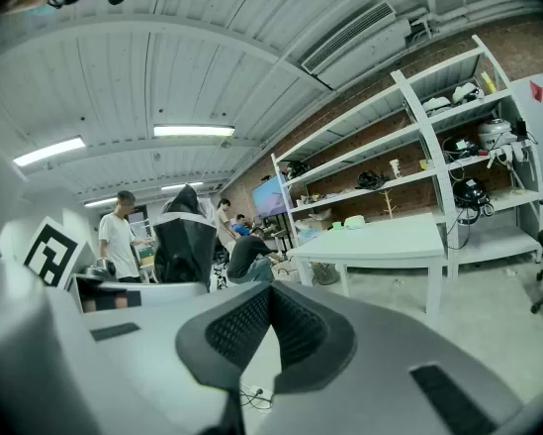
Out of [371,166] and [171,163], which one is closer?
[371,166]

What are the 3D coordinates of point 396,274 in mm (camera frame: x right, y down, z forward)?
(1397, 663, 1335)

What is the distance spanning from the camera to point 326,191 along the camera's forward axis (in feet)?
8.027

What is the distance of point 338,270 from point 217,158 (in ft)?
12.709

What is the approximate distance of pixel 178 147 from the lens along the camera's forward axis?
232.3 centimetres

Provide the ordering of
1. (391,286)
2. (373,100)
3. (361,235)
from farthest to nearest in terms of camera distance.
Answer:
1. (391,286)
2. (373,100)
3. (361,235)

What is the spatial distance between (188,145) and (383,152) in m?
3.188

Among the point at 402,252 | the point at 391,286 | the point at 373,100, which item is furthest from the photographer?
the point at 391,286

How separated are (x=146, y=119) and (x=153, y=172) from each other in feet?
6.814

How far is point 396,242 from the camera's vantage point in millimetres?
549

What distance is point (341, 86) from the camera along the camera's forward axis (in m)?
1.614

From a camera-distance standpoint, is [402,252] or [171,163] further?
[171,163]

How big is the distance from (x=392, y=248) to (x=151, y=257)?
3044mm

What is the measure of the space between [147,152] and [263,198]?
264.9 centimetres

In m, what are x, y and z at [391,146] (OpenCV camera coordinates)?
(1.446, -0.850, 1.395)

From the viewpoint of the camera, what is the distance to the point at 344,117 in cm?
132.4

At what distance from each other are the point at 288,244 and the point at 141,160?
3741mm

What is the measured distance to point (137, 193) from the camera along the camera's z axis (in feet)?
12.550

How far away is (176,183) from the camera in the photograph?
154.26 inches

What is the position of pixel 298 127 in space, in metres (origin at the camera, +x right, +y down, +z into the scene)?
(0.509, -1.726, 2.561)

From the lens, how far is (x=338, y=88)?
1.625 meters

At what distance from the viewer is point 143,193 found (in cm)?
392.4

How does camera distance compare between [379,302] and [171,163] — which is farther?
[171,163]
